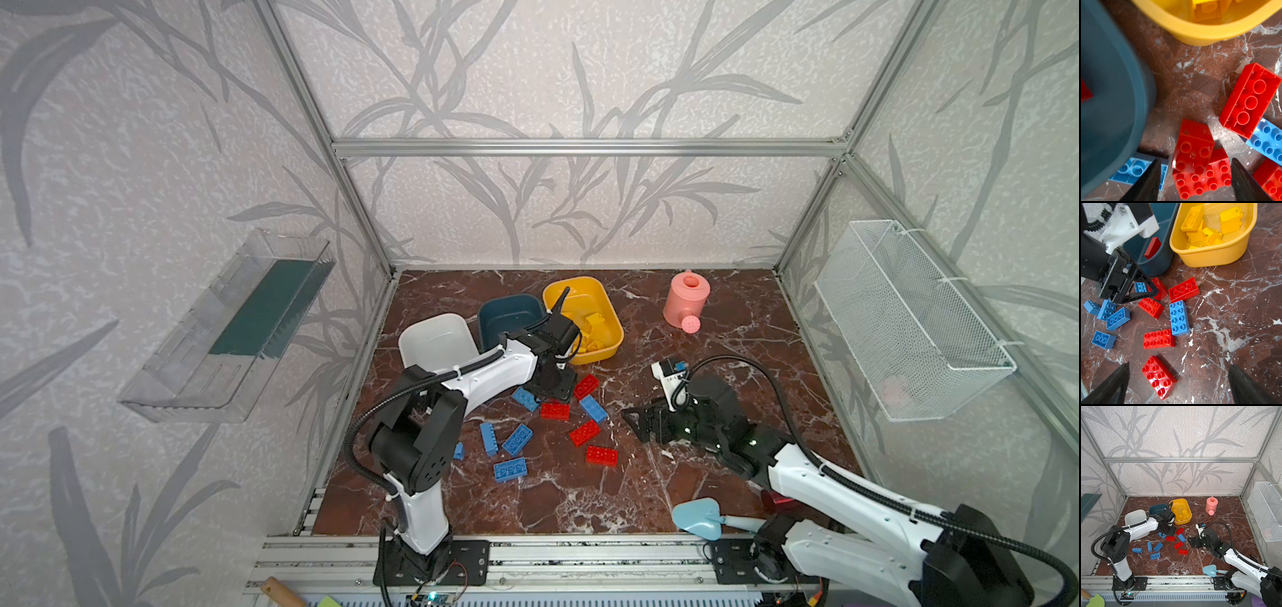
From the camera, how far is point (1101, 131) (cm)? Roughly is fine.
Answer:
Estimated at 14 centimeters.
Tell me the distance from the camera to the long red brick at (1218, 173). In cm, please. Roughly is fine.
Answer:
I'd estimate 12 centimeters.
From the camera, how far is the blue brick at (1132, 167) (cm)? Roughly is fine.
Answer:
13 centimeters.
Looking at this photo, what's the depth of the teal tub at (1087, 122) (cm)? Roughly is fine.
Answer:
I'd estimate 14 centimeters.
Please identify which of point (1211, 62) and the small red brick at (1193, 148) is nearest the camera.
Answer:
That's the small red brick at (1193, 148).
